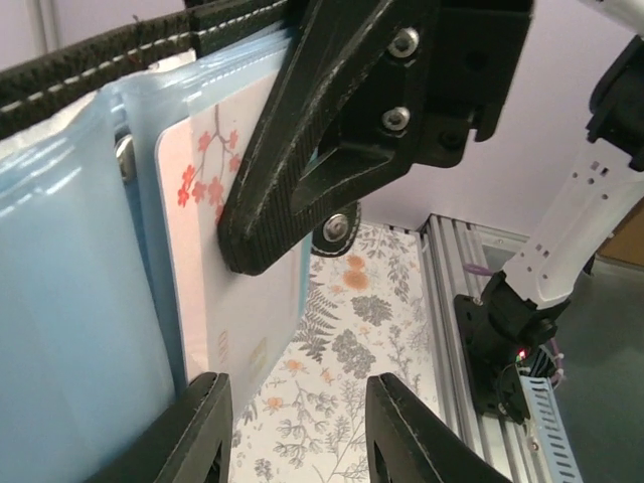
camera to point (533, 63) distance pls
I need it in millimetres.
680 mm
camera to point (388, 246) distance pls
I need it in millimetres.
771 mm
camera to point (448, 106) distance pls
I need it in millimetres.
130 mm
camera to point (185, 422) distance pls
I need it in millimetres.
68 mm
